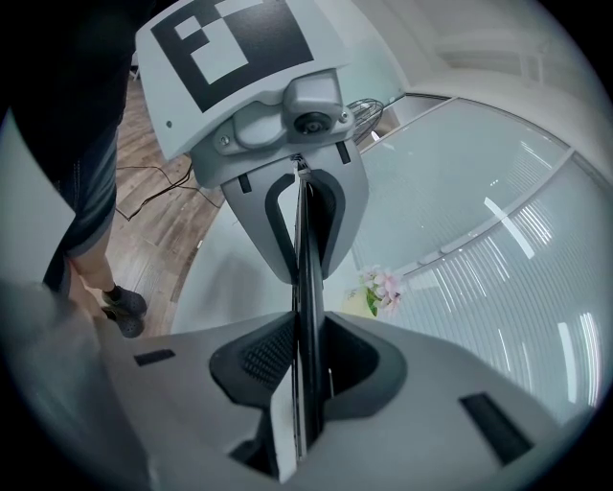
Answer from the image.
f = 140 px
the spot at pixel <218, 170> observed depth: 3.7in
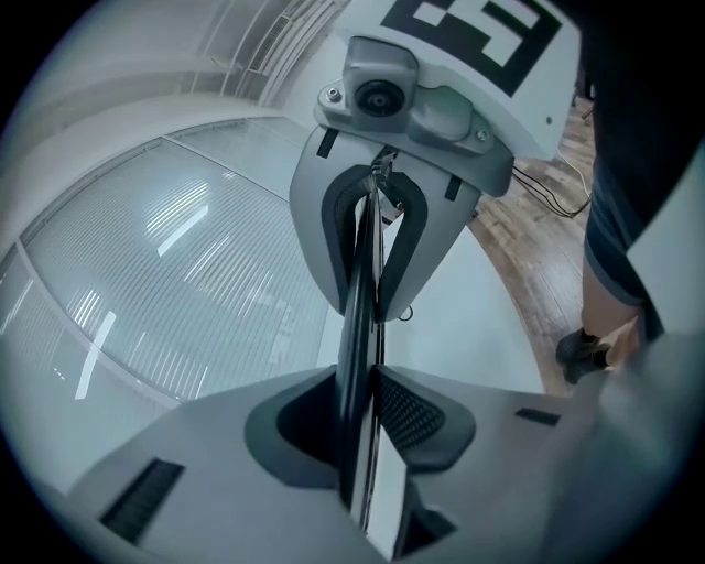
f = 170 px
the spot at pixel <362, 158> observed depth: 2.8in
